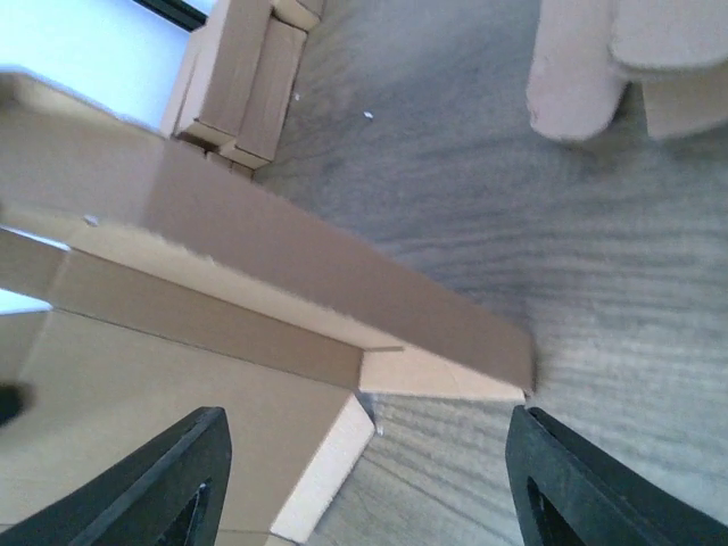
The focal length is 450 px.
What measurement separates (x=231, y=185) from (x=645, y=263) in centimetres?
18.3

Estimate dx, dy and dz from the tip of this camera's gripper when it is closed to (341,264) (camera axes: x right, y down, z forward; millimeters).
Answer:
(-9, -37, 64)

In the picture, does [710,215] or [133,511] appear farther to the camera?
[710,215]

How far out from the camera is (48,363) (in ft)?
0.71

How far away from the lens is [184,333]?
0.24m

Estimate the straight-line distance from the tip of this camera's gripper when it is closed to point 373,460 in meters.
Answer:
0.23

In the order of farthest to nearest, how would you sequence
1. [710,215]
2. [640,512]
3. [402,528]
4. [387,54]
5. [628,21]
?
[387,54] > [402,528] > [628,21] > [710,215] > [640,512]

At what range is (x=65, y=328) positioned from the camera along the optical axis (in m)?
0.21

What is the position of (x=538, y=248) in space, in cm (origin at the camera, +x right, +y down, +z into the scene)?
(9.8, -1.4, 24.5)

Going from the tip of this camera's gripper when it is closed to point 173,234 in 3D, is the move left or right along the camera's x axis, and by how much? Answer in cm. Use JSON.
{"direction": "left", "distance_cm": 5.4}

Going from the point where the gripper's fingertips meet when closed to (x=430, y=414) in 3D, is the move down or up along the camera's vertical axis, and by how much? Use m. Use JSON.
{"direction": "down", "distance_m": 0.054}

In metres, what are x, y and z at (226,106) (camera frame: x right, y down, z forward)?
(-0.162, -0.200, 0.530)

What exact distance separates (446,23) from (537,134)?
0.16 meters

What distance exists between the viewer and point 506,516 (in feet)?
0.73

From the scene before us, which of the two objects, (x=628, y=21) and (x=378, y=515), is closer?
(x=628, y=21)

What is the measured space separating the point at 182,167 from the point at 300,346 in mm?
182

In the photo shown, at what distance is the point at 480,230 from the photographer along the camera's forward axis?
0.28 meters

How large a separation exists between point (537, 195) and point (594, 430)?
0.13 metres

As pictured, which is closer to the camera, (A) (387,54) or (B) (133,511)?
(B) (133,511)

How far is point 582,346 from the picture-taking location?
21.4 centimetres

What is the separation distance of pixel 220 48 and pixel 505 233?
43.4 centimetres

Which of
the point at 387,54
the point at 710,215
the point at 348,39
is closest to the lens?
the point at 710,215

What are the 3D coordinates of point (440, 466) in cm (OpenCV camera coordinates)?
(4.6, 11.4, 26.0)

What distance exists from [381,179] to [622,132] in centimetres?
19.2

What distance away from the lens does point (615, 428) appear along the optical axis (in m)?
0.19

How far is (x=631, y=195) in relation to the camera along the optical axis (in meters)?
0.21

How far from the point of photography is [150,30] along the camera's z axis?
28.12 inches
